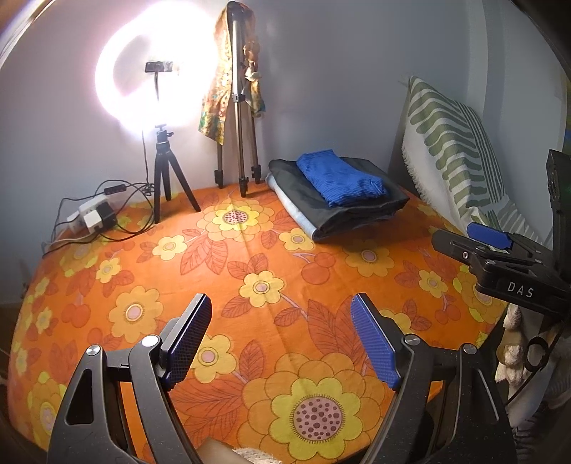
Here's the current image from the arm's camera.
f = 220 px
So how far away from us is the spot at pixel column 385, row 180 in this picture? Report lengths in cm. 45.5
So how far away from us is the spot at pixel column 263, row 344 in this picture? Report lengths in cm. 25.2
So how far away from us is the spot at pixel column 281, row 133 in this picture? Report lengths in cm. 56.9
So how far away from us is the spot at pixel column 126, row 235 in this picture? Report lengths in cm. 41.5
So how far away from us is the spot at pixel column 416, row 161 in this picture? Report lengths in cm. 60.8
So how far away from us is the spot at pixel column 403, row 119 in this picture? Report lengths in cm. 63.7
